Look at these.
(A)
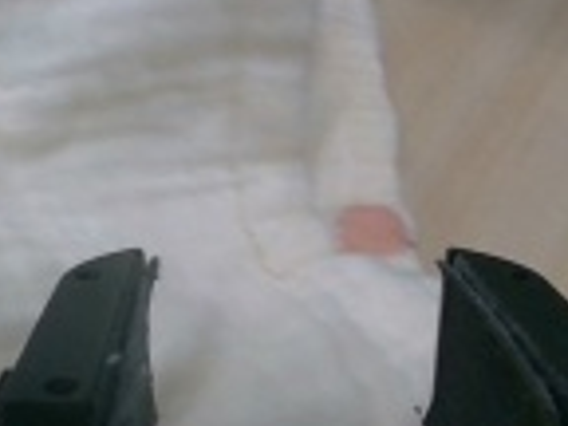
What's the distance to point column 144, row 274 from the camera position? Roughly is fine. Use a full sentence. Along the camera's viewing axis, point column 144, row 274 is 0.10 m out.
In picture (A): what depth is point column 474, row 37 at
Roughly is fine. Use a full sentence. Relative to the camera, point column 474, row 37 sits at a depth of 0.23 m.
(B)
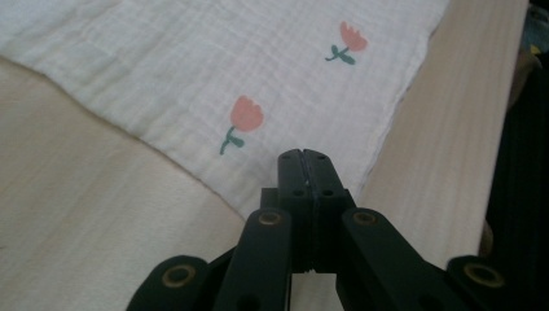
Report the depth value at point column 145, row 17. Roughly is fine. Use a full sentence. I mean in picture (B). Seen from the camera, point column 145, row 17 lies at a depth of 0.13 m.
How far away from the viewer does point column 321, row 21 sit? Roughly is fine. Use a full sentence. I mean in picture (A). The distance between the camera and point column 321, row 21 comes out to 0.21 m.
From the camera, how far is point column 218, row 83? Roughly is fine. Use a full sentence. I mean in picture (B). The distance from the camera to point column 218, row 83 is 0.13 m.
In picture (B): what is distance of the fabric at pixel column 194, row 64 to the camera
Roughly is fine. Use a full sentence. The distance from the camera to the fabric at pixel column 194, row 64 is 0.13 m.
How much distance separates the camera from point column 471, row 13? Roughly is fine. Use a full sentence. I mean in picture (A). Seen from the camera, point column 471, row 13 lies at a depth of 0.23 m.
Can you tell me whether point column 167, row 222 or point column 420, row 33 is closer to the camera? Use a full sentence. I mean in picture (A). Between point column 167, row 222 and point column 420, row 33, the one more in the foreground is point column 167, row 222.
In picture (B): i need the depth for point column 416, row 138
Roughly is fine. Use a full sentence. Point column 416, row 138 sits 0.14 m from the camera.
